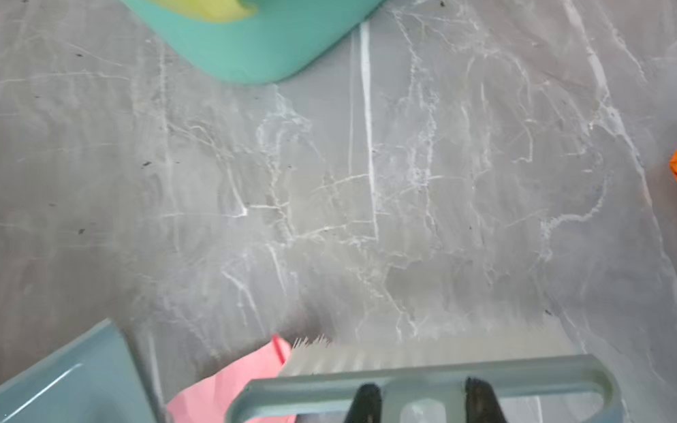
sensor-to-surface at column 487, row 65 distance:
9.3 inches.
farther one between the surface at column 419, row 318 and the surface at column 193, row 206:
The surface at column 193, row 206.
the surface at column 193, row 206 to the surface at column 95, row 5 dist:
5.9 inches.
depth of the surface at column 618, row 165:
8.2 inches.
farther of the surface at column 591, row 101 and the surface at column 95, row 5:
The surface at column 95, row 5.
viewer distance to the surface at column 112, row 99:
11.3 inches.
